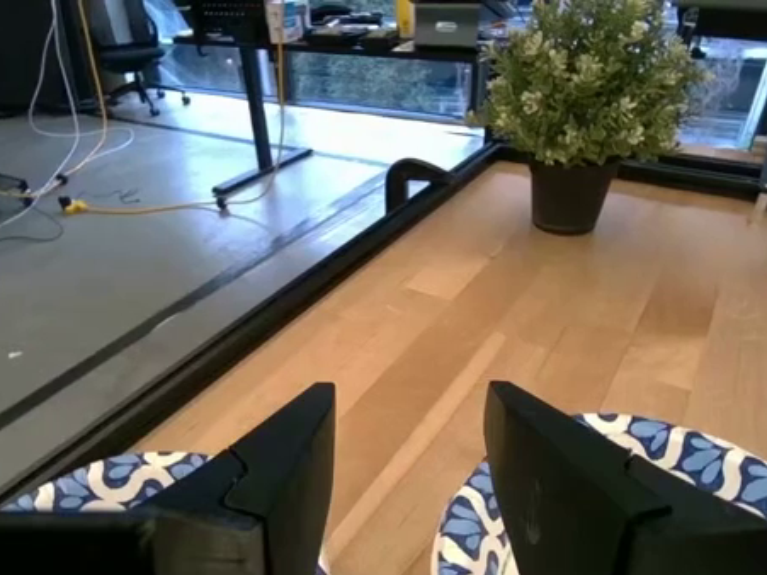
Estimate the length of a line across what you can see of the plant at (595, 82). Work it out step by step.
True size ≈ 17.0 cm
Edge pixels: (490, 82), (696, 82)
Size in pixels = 696 − 490 = 206 px
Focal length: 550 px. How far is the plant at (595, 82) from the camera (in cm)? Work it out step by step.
Depth = focal length × true size / size in pixels = 550 × 17.0 / 206 = 45.4 cm
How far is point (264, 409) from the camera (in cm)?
37.1
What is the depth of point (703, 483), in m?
0.270
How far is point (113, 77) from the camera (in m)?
4.030
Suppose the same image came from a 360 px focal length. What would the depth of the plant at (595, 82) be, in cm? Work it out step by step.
Depth = focal length × true size / size in pixels = 360 × 17.0 / 206 = 29.7 cm
